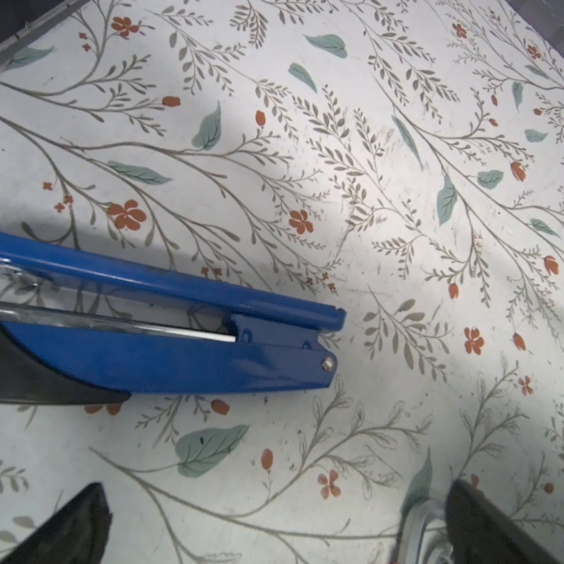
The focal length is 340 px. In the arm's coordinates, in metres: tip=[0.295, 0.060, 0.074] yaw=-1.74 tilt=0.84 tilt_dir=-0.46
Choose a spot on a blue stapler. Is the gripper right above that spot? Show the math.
Blue stapler: pixel (156, 359)
Where the gripper would land: (228, 476)
Offset right in the picture ~ -0.034 m
Offset up in the picture ~ 0.041 m
Picture right, in the arm's axes = (cos(yaw), sin(yaw)) = (cos(-1.74), sin(-1.74)) = (-0.168, -0.986)
Picture up, in the arm's axes = (-sin(yaw), cos(yaw)) = (0.986, -0.168)
Move = offset right * picture right + offset up * picture up = -0.034 * (-0.168, -0.986) + 0.041 * (0.986, -0.168) = (0.046, 0.027) m
New position = tip + move = (0.295, 0.060) + (0.046, 0.027) = (0.341, 0.087) m
Distance to move = sqrt(0.046**2 + 0.027**2) = 0.053 m
Lined up (within 0.02 m)? 0.053 >= 0.02, so no
